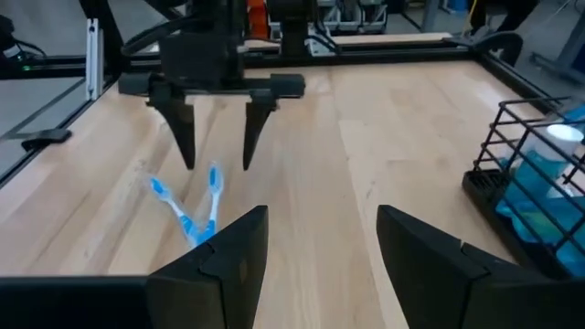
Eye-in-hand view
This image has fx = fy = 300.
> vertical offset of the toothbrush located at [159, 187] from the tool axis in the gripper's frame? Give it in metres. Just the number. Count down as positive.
0.084
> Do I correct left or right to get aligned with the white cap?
right
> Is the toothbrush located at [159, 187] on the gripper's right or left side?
left
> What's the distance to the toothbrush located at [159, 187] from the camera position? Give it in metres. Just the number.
0.331
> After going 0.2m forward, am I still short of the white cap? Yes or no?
No.
